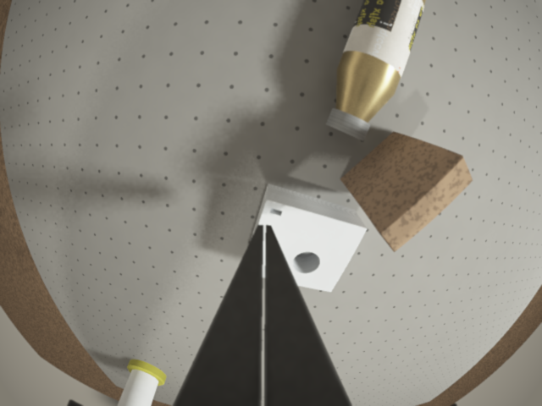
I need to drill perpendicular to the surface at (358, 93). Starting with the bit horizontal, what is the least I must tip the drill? About 61°.
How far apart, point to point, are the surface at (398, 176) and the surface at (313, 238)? About 8.0 cm.
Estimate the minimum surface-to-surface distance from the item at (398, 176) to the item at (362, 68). About 2.1 cm.
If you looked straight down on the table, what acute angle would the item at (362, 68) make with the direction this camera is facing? About 16°.
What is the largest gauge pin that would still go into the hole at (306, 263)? About 2.4 cm.
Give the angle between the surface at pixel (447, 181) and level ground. About 1°.
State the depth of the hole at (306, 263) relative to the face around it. About 2.3 cm.
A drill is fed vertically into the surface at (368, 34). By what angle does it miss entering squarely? About 40°.
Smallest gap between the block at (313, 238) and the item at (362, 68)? About 6.2 cm.
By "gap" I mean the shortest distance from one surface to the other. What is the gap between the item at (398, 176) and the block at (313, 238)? About 1.4 cm.
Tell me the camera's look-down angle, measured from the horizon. About 66°.
